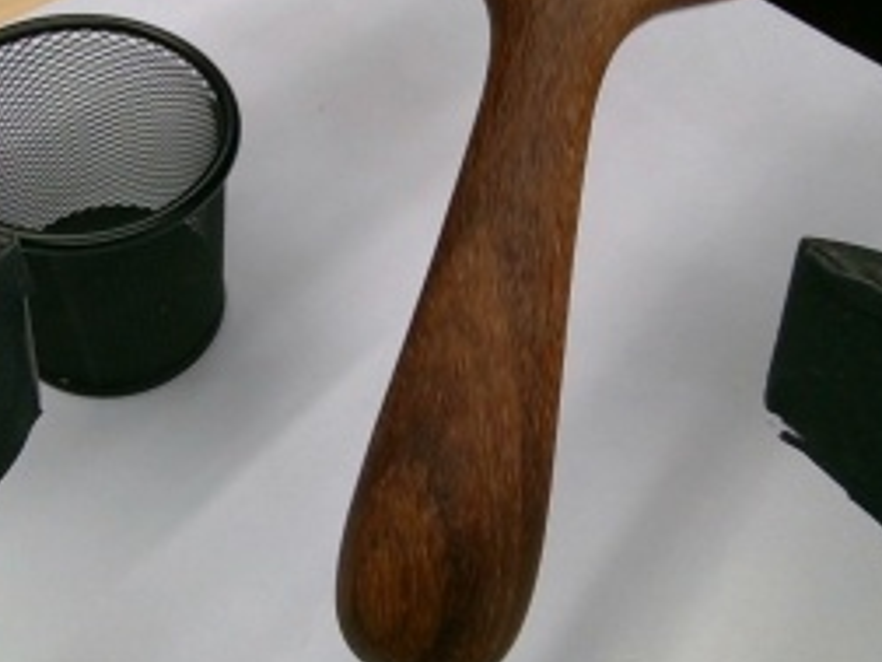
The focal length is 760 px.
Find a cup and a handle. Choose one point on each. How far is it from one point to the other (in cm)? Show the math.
Cup: pixel (71, 134), depth ~ 27.0 cm
Handle: pixel (442, 534), depth ~ 10.4 cm
Difference in the image plane ~ 14.0 cm
Depth difference = 27.0 - 10.4 = 16.6 cm
Total distance = sqrt(difference in the image plane**2 + depth difference**2) = sqrt(14.0**2 + 16.6**2) = 21.7 cm
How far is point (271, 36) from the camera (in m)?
0.390
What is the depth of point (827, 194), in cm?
38.6
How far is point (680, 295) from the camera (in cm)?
33.5
